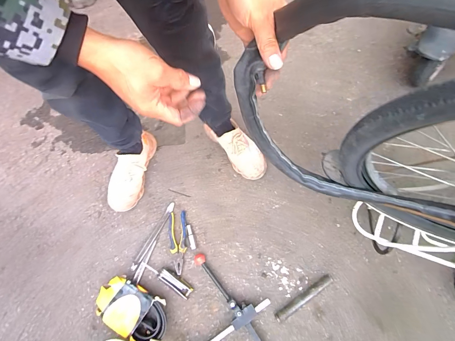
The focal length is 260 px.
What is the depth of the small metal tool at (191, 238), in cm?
84.1
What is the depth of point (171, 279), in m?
0.782
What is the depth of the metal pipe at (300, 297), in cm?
76.0
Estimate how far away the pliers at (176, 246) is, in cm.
83.5
